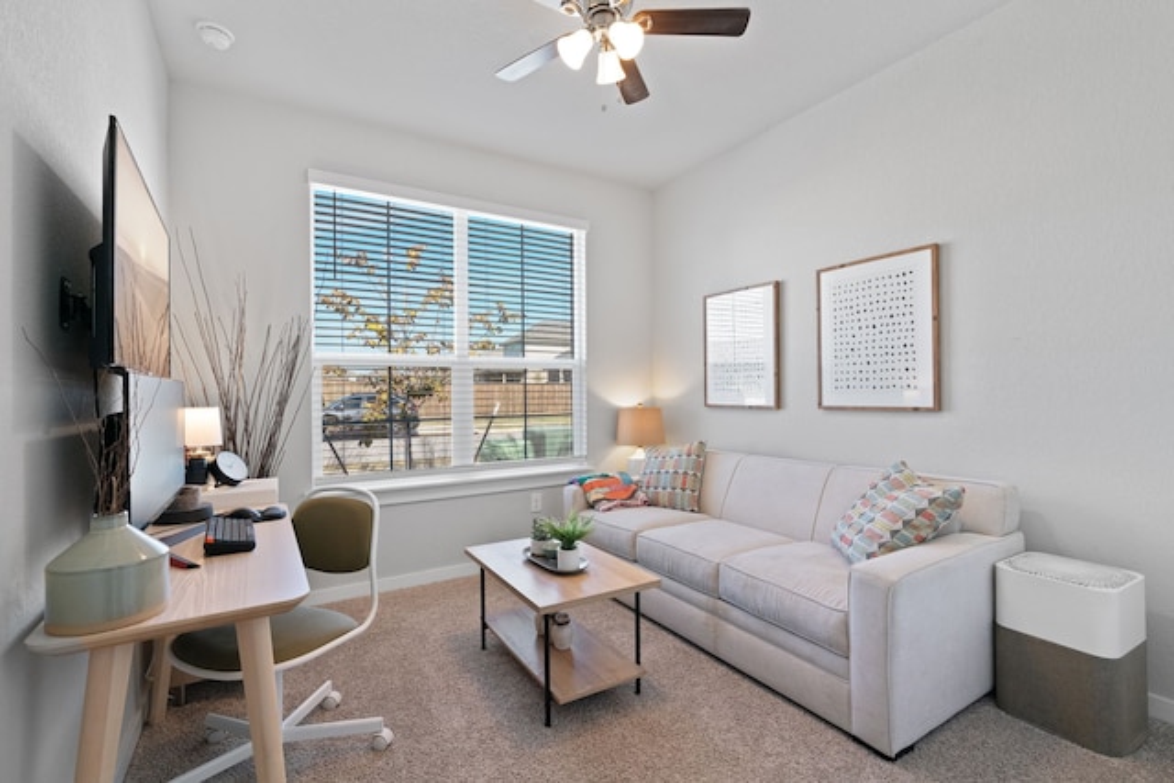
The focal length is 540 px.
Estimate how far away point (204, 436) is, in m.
2.45
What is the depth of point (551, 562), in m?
2.27
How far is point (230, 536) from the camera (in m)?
1.61
